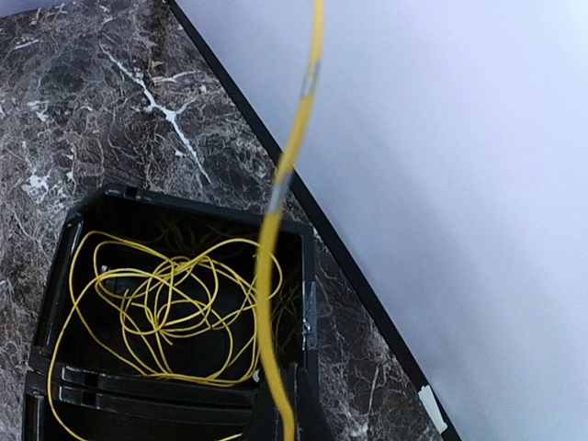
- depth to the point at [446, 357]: 10.8 inches
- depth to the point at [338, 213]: 13.5 inches
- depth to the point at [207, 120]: 13.3 inches
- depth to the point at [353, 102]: 11.0 inches
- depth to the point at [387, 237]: 11.7 inches
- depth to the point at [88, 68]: 12.3 inches
